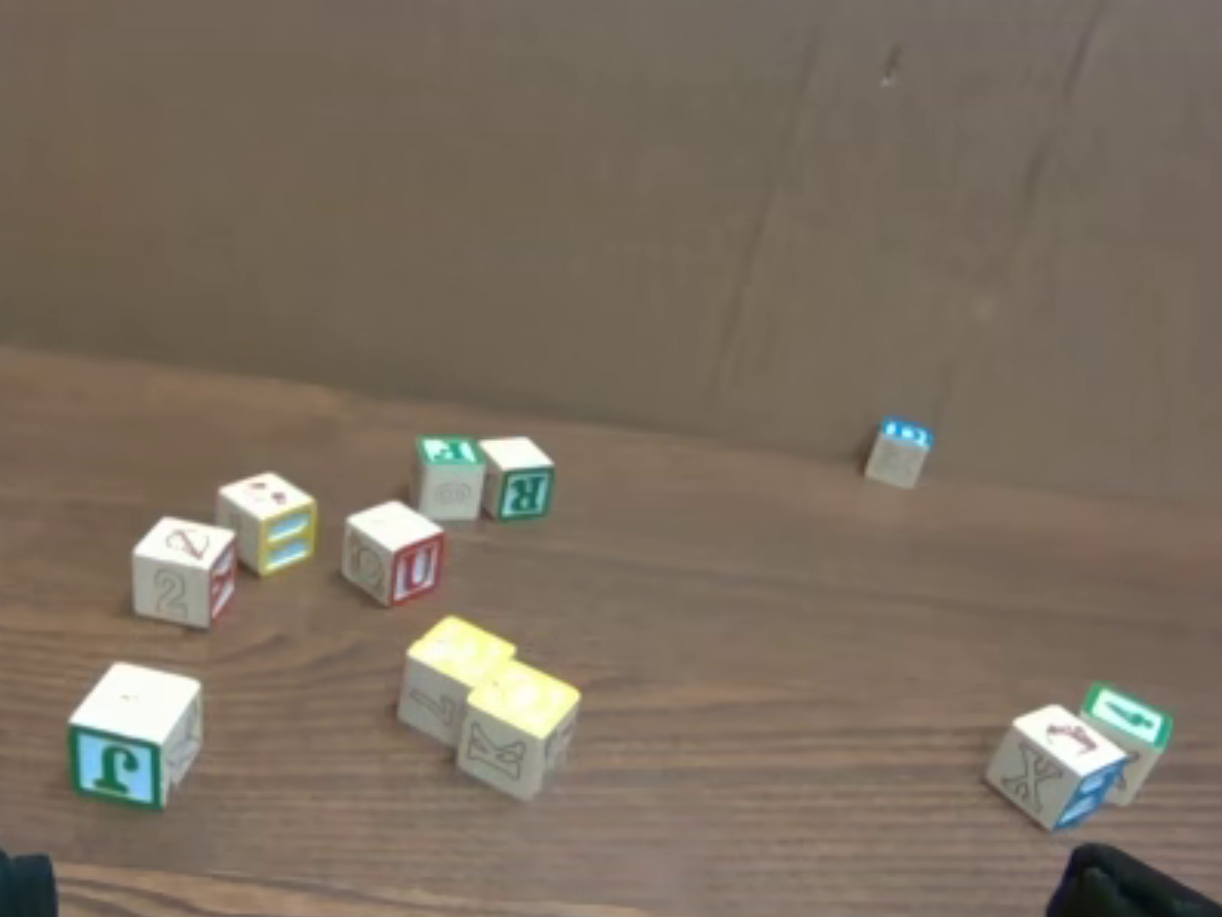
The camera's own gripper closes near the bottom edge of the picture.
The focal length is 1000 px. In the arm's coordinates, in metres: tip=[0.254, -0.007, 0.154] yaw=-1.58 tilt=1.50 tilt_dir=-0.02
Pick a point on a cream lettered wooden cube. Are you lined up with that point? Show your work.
Cream lettered wooden cube: pixel (457, 653)
Where the gripper would land if lowered straight down: below the image
Gap right in the image ~ 0.004 m
Gap up in the image ~ 0.219 m
Image right, in the arm's axes = (cos(yaw), sin(yaw)) = (cos(-1.58), sin(-1.58)) = (-0.009, -1.000)
Image up, in the arm's axes = (-sin(yaw), cos(yaw)) = (1.000, -0.009)
Move = gap right * image right + gap up * image up = 0.004 * (-0.009, -1.000) + 0.219 * (1.000, -0.009) = (0.219, -0.006) m
New position = tip + move = (0.254, -0.007) + (0.219, -0.006) = (0.473, -0.013) m
Length of the move = sqrt(0.219**2 + (-0.006)**2) = 0.219 m
Lined up (within 0.02 m)? 0.219 >= 0.02, so no
